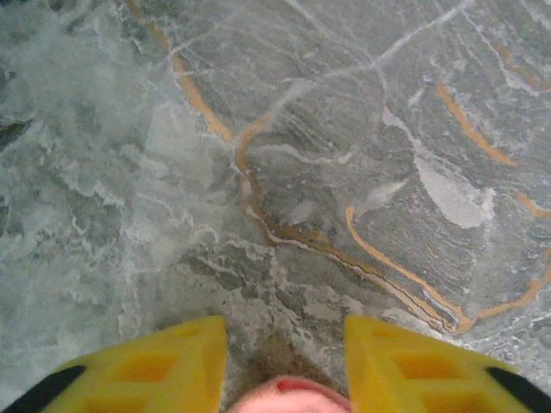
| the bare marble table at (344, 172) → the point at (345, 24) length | 3.9cm |
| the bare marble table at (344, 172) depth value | 9.2cm |
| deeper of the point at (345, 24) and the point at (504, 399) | The point at (345, 24) |
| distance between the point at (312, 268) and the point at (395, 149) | 4.0cm |
